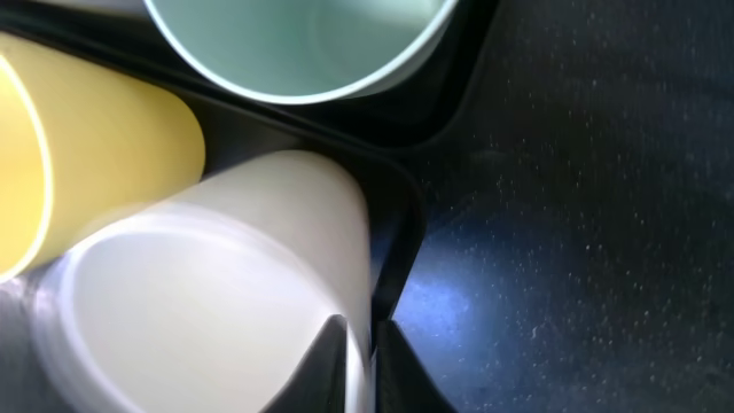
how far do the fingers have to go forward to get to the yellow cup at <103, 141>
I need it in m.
About 0.033 m
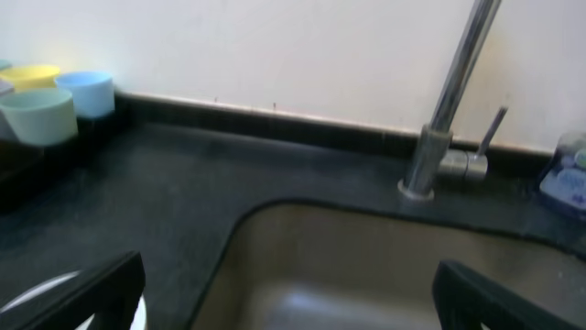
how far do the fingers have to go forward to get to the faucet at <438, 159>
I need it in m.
About 0.264 m
